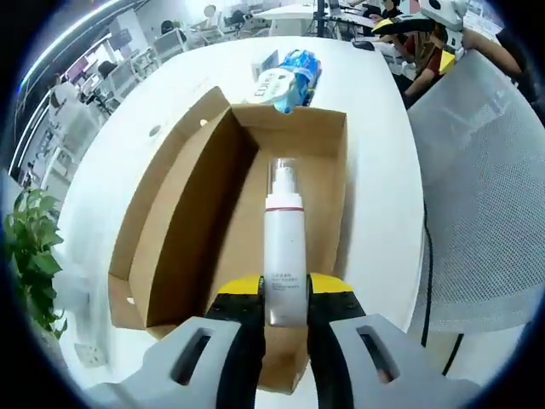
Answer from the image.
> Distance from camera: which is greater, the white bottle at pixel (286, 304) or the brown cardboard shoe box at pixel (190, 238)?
The brown cardboard shoe box
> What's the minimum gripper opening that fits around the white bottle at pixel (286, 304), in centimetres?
Roughly 2.6 cm
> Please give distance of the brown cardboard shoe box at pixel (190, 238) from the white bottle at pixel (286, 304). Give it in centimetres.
Roughly 13.7 cm
